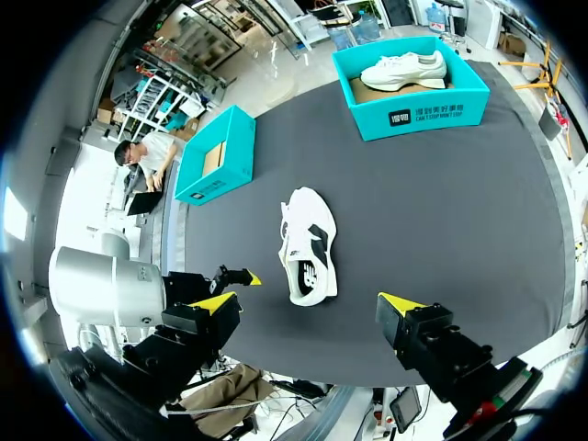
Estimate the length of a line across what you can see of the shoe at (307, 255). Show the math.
True size ≈ 28.6 cm
Endpoints: (306, 187), (308, 306)
Size in pixels = √((308 − 306)² + (306 − 187)²) = 119 px
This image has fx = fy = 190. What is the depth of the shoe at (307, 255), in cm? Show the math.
Depth = focal length × true size / size in pixels = 190 × 28.6 / 119 = 45.7 cm
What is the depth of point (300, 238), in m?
0.421
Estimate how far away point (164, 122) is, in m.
2.852
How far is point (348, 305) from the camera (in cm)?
42.9
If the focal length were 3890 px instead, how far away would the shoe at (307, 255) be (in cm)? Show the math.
Depth = focal length × true size / size in pixels = 3890 × 28.6 / 119 = 934.9 cm
